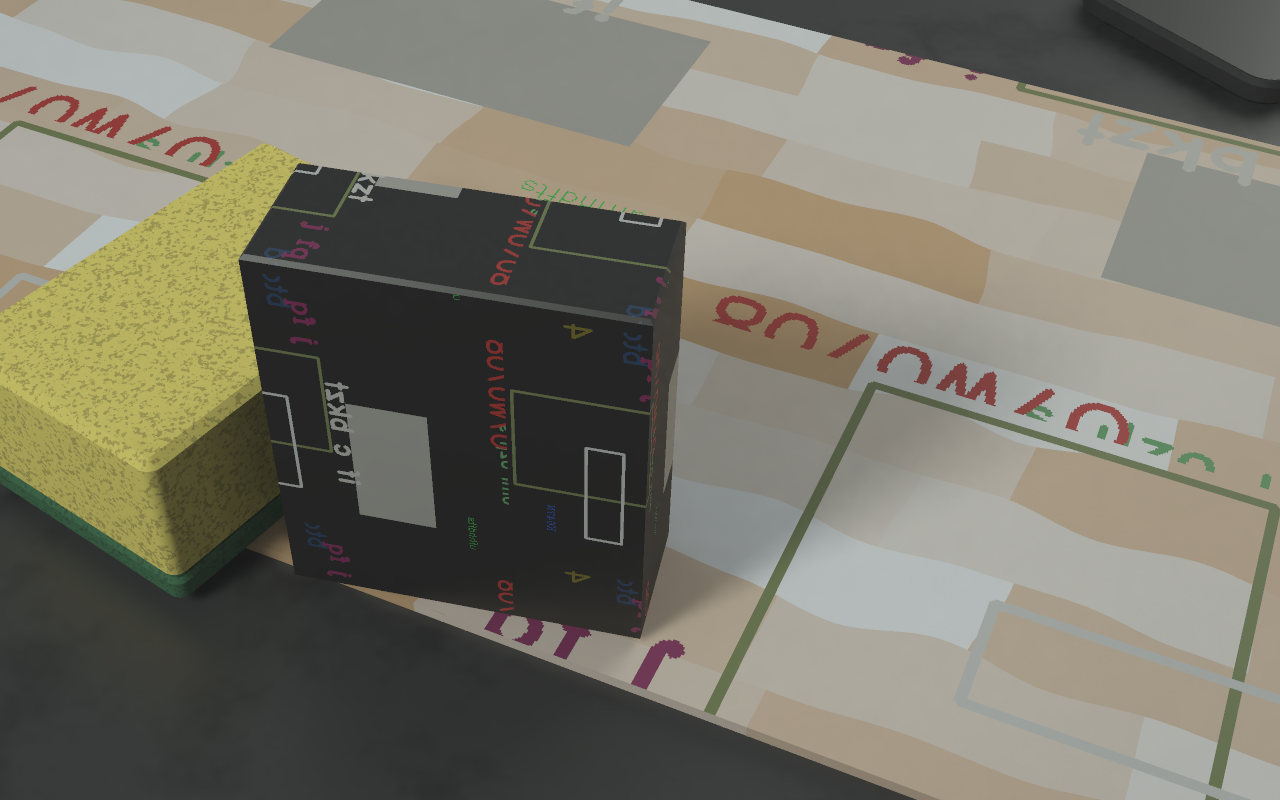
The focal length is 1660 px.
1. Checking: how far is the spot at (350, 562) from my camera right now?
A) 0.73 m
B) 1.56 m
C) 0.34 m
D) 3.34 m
C)
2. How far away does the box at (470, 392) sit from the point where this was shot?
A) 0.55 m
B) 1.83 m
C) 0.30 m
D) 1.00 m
C)
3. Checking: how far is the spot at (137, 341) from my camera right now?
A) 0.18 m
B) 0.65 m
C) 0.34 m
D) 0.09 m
C)
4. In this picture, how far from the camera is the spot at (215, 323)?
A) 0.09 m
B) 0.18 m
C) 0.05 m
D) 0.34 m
D)
